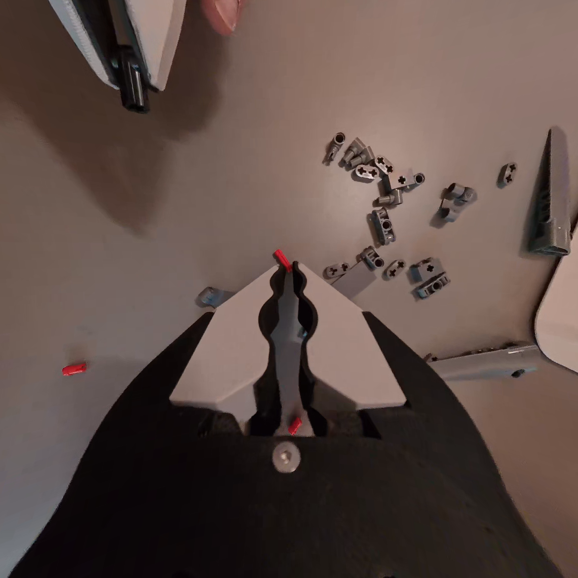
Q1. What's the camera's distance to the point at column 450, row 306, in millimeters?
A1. Around 168 millimeters.

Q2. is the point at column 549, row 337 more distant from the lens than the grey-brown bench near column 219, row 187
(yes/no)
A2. Yes.

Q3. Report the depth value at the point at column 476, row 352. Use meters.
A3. Around 0.168 meters.

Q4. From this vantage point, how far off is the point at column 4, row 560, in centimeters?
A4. Around 14.8 centimeters.

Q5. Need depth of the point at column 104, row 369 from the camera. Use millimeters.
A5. Around 149 millimeters.

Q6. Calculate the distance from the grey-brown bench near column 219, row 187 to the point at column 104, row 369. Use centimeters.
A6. Around 13.2 centimeters.

